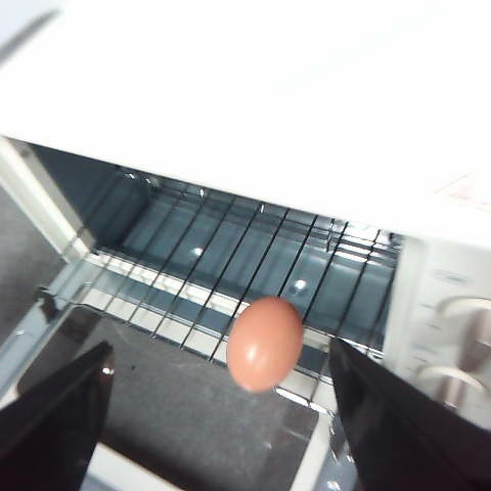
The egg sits 13.6 centimeters from the gripper's fingertips.
